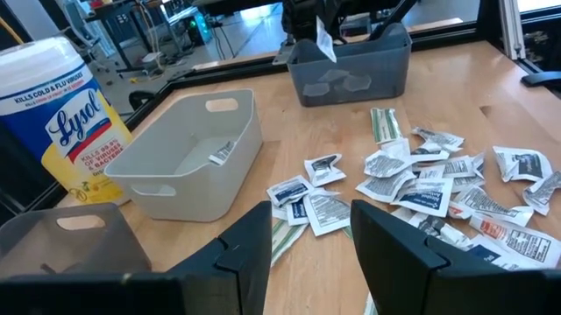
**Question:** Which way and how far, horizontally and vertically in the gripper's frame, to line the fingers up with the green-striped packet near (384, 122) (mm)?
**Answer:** Right 135mm, down 32mm.

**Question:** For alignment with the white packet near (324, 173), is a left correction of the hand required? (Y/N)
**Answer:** N.

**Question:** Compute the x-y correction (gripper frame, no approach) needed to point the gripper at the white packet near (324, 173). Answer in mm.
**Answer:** Right 39mm, down 76mm.

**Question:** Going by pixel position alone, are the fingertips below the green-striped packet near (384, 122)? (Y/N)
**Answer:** Y.

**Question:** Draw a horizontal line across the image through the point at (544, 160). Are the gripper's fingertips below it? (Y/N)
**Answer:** Y.

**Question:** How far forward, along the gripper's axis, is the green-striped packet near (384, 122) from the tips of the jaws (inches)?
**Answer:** 12.1in.

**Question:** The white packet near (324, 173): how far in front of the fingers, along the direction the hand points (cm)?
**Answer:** 21.8cm.

